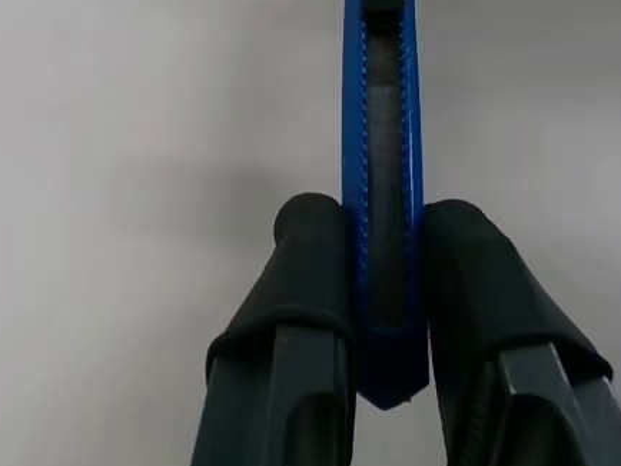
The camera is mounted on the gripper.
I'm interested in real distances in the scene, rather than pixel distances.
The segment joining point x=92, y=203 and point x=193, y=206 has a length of 1.0 inches.
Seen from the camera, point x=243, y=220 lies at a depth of 5.3 inches.
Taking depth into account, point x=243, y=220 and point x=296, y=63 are 2.0 inches apart.
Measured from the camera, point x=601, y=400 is 2.4 inches away.
